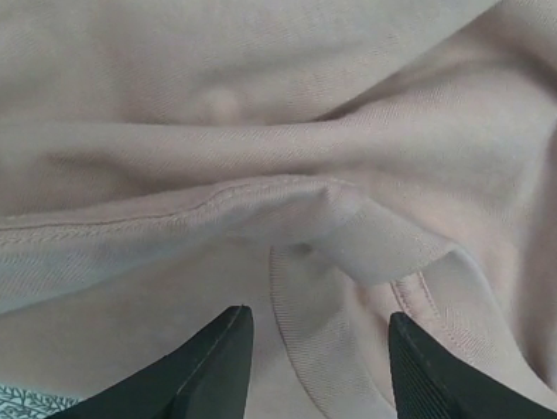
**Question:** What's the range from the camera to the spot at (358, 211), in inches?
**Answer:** Around 5.2 inches

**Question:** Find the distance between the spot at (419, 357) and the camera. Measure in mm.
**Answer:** Around 102 millimeters

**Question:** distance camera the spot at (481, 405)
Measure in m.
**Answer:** Around 0.079 meters

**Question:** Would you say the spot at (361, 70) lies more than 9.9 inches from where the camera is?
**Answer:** No

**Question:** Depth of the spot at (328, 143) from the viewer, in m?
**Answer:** Around 0.141 meters

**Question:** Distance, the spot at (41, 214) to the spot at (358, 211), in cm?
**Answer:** Around 7.2 centimeters

